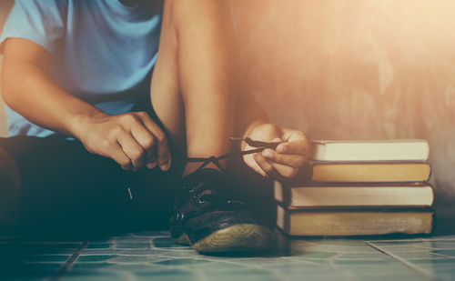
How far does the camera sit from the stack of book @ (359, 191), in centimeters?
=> It's about 98.3 cm away.
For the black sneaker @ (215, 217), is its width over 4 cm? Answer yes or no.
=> yes
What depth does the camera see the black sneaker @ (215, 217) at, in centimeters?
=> The camera is 85.4 cm from the black sneaker @ (215, 217).
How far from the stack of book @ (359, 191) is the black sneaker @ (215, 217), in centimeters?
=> Around 25.8 cm.
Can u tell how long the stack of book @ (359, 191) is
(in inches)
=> Looks like 9.2 in.
